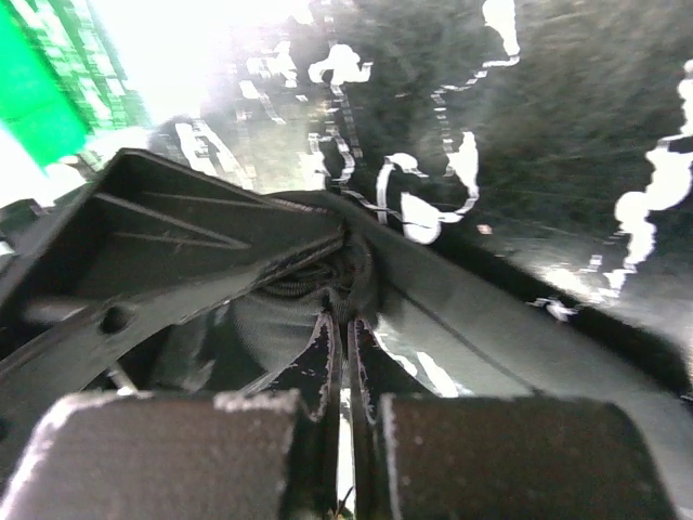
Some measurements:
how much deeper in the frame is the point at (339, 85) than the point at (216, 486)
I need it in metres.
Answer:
0.087
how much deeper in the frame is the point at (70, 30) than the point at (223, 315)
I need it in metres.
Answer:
0.077
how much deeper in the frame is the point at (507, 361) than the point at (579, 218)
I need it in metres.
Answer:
0.040
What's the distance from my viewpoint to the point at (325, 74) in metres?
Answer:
0.118
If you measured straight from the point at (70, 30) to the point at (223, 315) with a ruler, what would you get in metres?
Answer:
0.222
